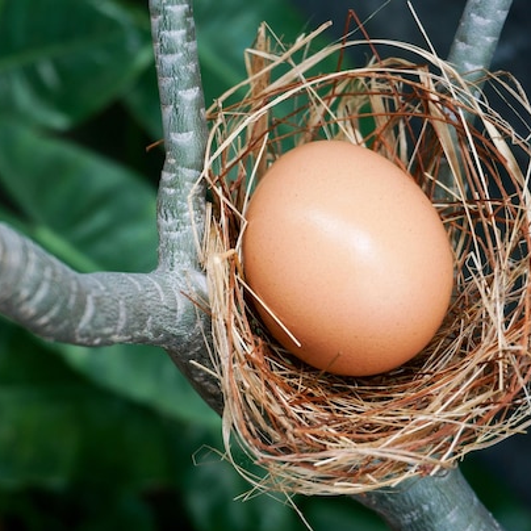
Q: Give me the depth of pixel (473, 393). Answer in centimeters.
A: 27.5 cm
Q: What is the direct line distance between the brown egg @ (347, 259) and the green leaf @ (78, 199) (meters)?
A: 0.153 m
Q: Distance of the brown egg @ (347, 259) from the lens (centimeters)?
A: 27.6 cm
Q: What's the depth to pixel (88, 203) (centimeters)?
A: 40.8 cm
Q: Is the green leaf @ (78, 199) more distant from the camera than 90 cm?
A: no
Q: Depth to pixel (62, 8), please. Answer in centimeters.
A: 46.6 cm
